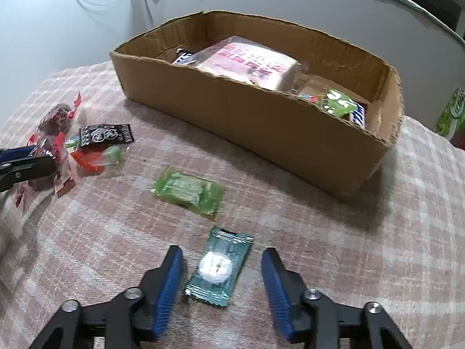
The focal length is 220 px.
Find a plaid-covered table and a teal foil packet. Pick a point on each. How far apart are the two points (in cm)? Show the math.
Plaid-covered table: at (395, 256), depth ≈ 11.5 cm
Teal foil packet: at (218, 266), depth ≈ 11.7 cm
Difference across the image ≈ 12.7 cm
Depth difference = 11.7 − 11.5 = 0.2 cm
Total distance = √(difference across the image² + depth difference²) = √(12.7² + 0.2²) = 12.7 cm
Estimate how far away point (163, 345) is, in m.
0.098
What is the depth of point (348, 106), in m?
0.140
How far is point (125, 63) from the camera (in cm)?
15.5
